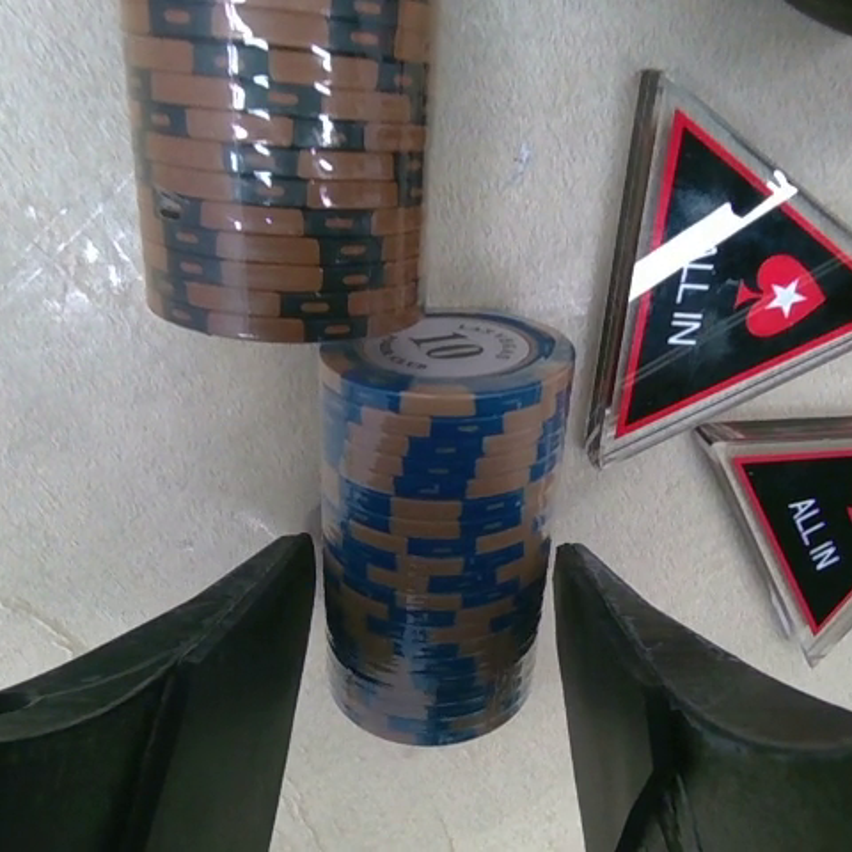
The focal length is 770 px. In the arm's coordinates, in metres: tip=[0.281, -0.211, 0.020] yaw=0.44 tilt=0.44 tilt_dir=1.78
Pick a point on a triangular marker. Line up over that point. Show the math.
Triangular marker: at (778, 293)
Where the gripper would land: (433, 556)
Gap right in the image ~ 0.063 m
Gap up in the image ~ 0.049 m
Image right, in the arm's axes = (cos(yaw), sin(yaw)) = (cos(0.44), sin(0.44)) = (0.905, 0.426)
Image up, in the arm's axes = (-sin(yaw), cos(yaw)) = (-0.426, 0.905)
Move = gap right * image right + gap up * image up = 0.063 * (0.905, 0.426) + 0.049 * (-0.426, 0.905) = (0.036, 0.071) m
New position = tip + move = (0.281, -0.211) + (0.036, 0.071) = (0.317, -0.140) m
Distance to move = sqrt(0.036**2 + 0.071**2) = 0.080 m
Lined up already (within 0.02 m)? 0.080 >= 0.02, so no
